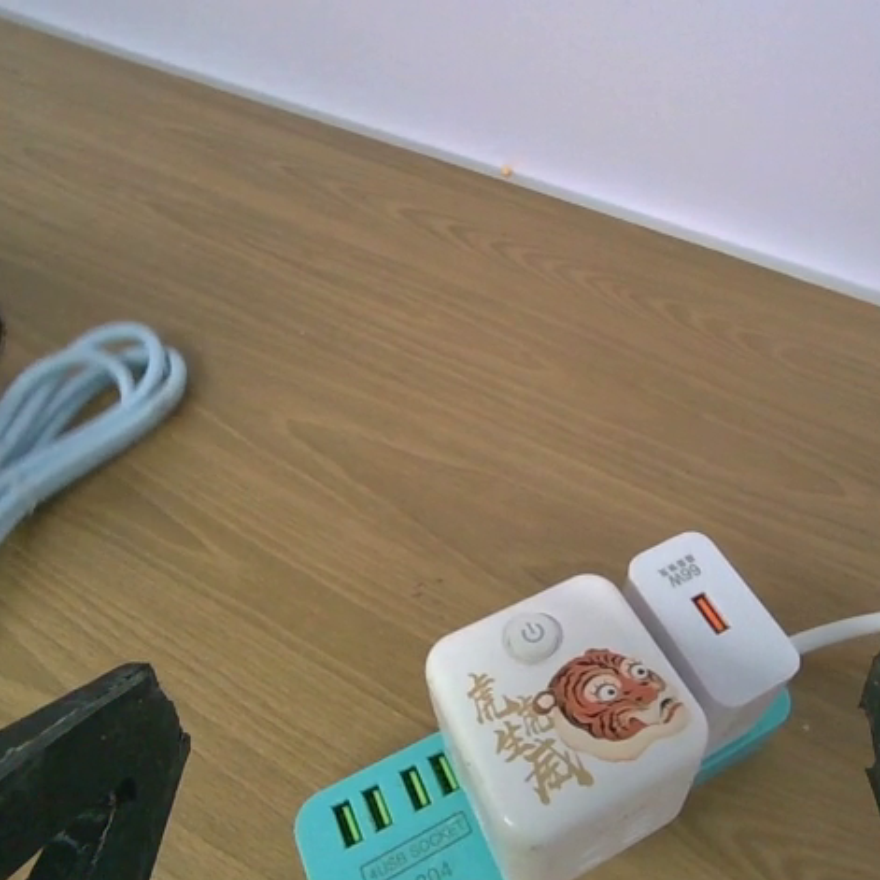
**A robot computes the horizontal offset from the teal socket strip to the white socket block at pixel (572,720) in image pixels, with x increasing rightward. Is that offset negative or positive?**
positive

**After rotating this photo by 180 degrees, is the white socket block at pixel (572,720) to the left or right of the teal socket strip?**
left

